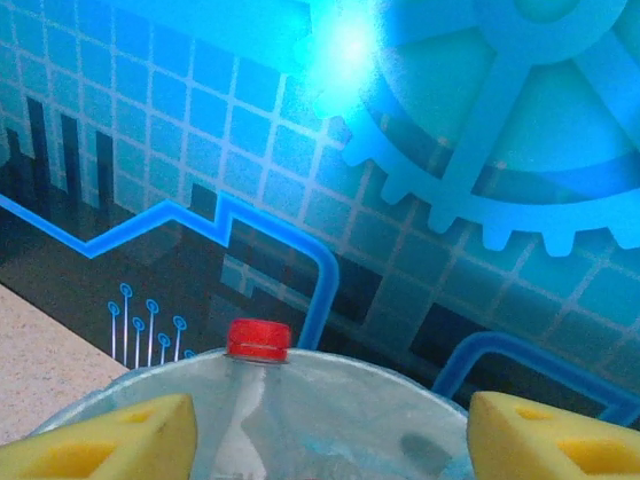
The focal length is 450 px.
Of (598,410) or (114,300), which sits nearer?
(598,410)

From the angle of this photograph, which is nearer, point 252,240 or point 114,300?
point 252,240

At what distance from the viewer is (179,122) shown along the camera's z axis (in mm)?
353

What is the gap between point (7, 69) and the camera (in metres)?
0.42

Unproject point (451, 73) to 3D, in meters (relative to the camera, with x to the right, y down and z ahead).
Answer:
(0.074, -0.093, 0.252)

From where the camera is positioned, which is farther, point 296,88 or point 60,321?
point 60,321

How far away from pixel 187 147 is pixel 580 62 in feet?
0.90

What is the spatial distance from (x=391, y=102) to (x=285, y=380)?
0.571 feet

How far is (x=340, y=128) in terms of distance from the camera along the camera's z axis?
0.970 feet

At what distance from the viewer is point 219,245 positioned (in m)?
0.39

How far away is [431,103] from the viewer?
0.865ft

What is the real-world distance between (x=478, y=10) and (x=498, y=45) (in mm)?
20

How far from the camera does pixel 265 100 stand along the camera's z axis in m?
0.31

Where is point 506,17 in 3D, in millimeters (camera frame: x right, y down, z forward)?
(96, -114, 230)

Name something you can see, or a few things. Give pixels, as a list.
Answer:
- clear red-capped bottle (243,426)

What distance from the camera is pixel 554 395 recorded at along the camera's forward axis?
0.31 meters

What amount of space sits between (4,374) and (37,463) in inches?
21.65

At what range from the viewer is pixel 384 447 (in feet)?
0.81
